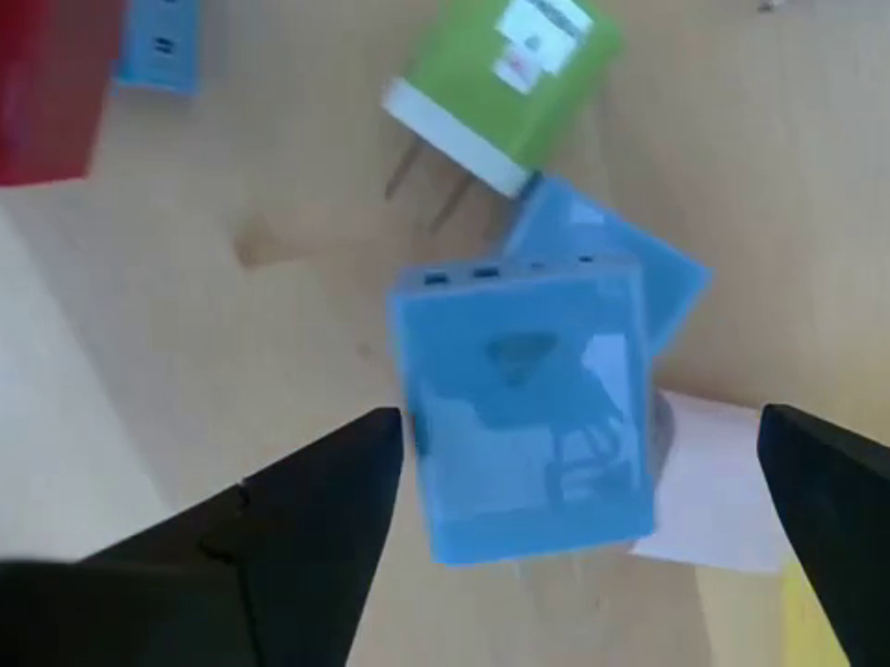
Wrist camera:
How far should I advance the hand so its fingertips are level with the light blue charger block at [156, 58] in metres? A rough figure will do. Tell me briefly.
0.03 metres along the approach axis.
What's the lateral misalignment of the light blue charger block at [156, 58] relative to the jaws in metres? A rough figure will do. Tell me briefly.
Should be 0.09 metres to the left.
As seen by the hand camera, should the hand move up or down to line up on the light blue charger block at [156, 58]? Tell me briefly.
Up, in the camera frame.
